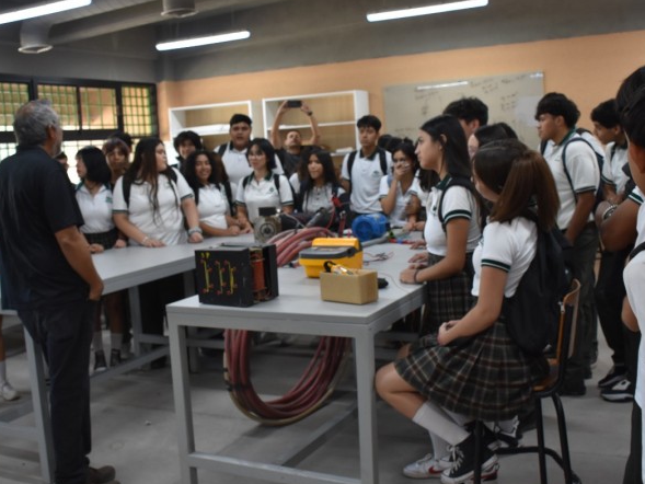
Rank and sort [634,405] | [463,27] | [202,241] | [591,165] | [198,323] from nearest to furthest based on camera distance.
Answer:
[634,405], [198,323], [591,165], [202,241], [463,27]

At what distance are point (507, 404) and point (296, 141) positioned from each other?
5.34m

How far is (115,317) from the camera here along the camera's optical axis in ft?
15.4

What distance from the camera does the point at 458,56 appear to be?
892 centimetres

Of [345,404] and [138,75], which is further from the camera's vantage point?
[138,75]

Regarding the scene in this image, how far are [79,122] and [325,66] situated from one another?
11.5 ft

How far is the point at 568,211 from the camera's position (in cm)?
377

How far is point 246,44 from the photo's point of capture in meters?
10.4

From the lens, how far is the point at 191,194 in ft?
15.6

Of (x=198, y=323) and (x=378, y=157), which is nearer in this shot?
(x=198, y=323)

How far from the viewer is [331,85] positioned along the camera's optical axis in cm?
985

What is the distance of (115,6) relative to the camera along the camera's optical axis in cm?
764

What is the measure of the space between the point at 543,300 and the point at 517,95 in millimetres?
6723

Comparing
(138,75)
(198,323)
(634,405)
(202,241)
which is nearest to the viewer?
(634,405)

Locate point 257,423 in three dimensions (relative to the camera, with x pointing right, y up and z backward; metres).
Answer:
(-0.33, -0.93, -3.65)

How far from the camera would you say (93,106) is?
394 inches

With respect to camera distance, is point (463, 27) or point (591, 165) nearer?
point (591, 165)

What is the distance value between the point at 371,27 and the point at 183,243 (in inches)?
227

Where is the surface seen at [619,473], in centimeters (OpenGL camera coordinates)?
(120, -93, -292)

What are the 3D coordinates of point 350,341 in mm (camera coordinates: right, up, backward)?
(161, -562, -4046)

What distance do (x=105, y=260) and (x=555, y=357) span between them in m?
2.53

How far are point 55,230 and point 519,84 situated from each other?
277 inches

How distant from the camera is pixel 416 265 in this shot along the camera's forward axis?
297cm
